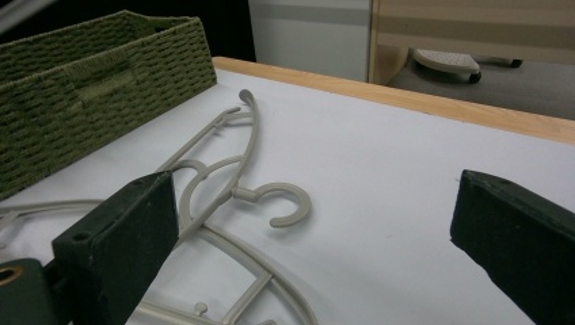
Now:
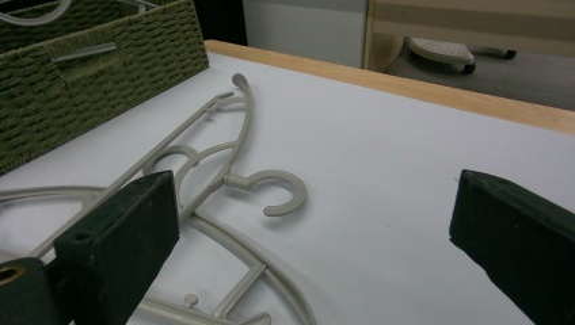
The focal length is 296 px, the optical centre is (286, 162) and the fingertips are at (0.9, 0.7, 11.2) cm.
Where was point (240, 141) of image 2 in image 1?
[247, 155]
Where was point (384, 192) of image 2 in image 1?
[386, 203]
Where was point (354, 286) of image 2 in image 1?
[357, 294]
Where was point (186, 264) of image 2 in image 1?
[196, 274]
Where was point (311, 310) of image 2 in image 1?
[315, 318]
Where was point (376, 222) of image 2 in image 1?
[379, 232]
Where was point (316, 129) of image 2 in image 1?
[320, 142]
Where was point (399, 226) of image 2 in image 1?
[401, 235]
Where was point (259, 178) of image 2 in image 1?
[265, 190]
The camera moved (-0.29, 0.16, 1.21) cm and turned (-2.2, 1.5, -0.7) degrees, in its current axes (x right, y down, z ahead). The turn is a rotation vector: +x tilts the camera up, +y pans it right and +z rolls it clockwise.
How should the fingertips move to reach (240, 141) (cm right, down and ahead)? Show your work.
Same point in image 1: (247, 155)
Lens distortion: small
Corrected for the turn = (247, 155) rotated by (2.2, -1.5, 0.7) degrees = (239, 143)
Parallax in y = 143 - 141 = 2 px, too small to triangulate
Depth ≈ 34.7 cm
Right of the camera = (x - centre x) × depth / focal length = (240 - 286) × 34.7 / 296 = -5.4 cm
Down from the camera = (y - centre y) × depth / focal length = (141 - 162) × 34.7 / 296 = -2.5 cm
From the fingertips = (right, down, depth) - fingertips = (-5.4, -2.5, 34.7) - (0.9, 0.7, 11.2) = (-6.3, -3.2, 23.5) cm
Would the fingertips close on that exact spot? no
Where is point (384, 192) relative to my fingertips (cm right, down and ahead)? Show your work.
Same point in image 1: (386, 203)
Lens distortion: small
Corrected for the turn = (386, 203) rotated by (2.2, -1.5, 0.7) degrees = (377, 192)
Parallax in x = 377 - 384 = -7 px, too small to triangulate
Depth ≈ 28.6 cm
Right of the camera = (x - centre x) × depth / focal length = (384 - 286) × 28.6 / 296 = 9.5 cm
Down from the camera = (y - centre y) × depth / focal length = (192 - 162) × 28.6 / 296 = 2.9 cm
From the fingertips = (right, down, depth) - fingertips = (9.5, 2.9, 28.6) - (0.9, 0.7, 11.2) = (8.6, 2.2, 17.4) cm
Would the fingertips close on that exact spot? no
